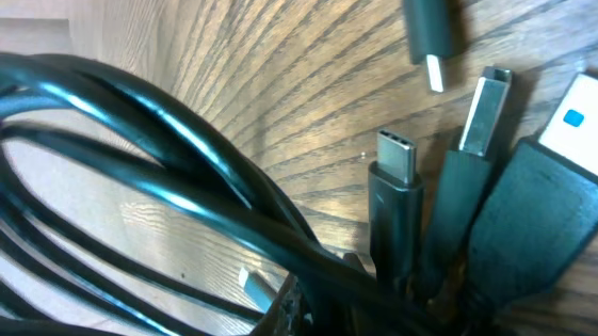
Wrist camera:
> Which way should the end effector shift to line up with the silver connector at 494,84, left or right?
Right
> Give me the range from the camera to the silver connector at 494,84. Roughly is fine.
61 millimetres
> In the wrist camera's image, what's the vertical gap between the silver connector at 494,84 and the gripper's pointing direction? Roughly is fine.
55 millimetres up
